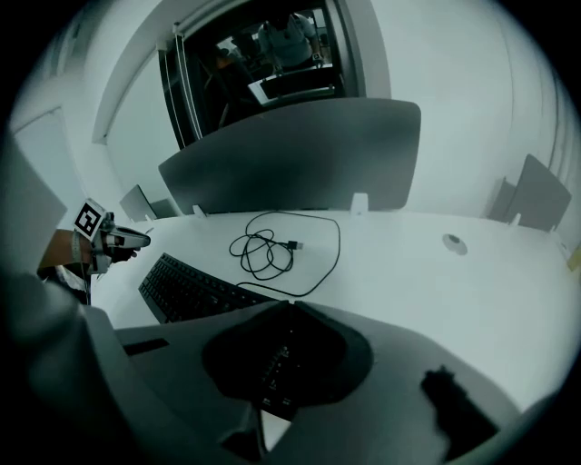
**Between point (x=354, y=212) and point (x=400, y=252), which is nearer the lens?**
point (x=400, y=252)

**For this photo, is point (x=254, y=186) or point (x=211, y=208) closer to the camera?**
point (x=254, y=186)

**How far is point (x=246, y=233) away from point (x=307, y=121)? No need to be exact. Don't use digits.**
twenty-nine centimetres

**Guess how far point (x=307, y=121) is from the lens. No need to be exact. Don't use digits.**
twenty-two centimetres

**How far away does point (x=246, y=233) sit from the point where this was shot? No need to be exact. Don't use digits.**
thirty-five centimetres

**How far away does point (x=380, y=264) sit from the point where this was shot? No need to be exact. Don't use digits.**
twenty-one centimetres

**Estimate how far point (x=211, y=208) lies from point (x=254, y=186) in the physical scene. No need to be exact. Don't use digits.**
twenty-two centimetres

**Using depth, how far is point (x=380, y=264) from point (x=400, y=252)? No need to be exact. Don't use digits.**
six centimetres

